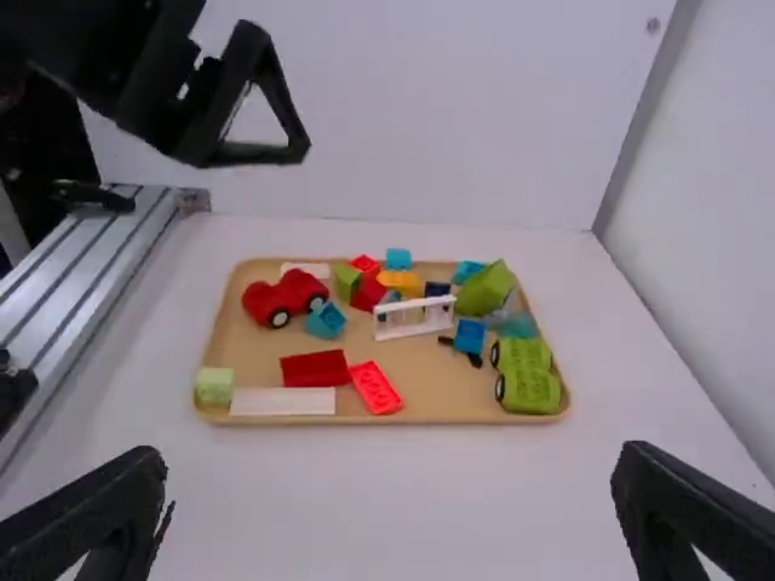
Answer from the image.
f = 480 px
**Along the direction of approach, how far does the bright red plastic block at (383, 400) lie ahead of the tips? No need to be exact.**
0.30 metres.

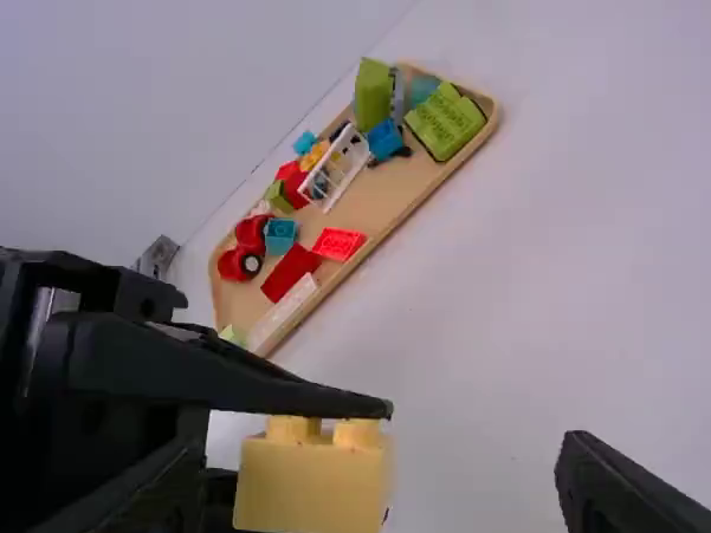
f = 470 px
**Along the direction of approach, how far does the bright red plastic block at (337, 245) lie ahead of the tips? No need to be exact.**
0.37 metres.

